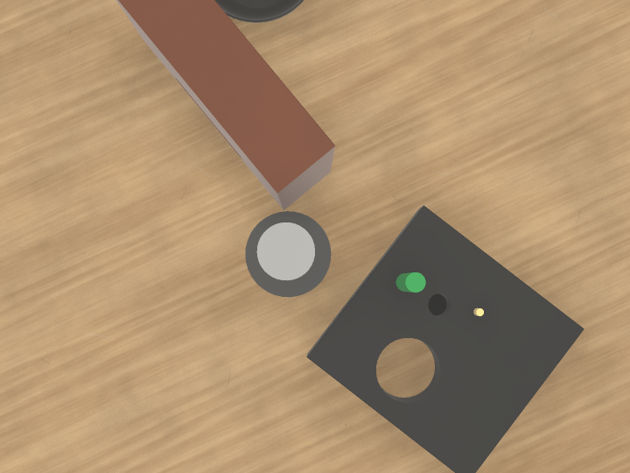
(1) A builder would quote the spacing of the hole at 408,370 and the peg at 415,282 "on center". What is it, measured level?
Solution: 5.7 cm
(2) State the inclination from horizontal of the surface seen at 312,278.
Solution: 70°
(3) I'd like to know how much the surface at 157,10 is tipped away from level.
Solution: 0°
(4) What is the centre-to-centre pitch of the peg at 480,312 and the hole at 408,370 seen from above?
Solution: 5.9 cm
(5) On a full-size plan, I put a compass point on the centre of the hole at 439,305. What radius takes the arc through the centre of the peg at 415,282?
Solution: 2.7 cm
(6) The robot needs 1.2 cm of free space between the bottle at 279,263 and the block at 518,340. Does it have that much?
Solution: yes
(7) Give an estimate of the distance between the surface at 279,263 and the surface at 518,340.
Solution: 20.1 cm
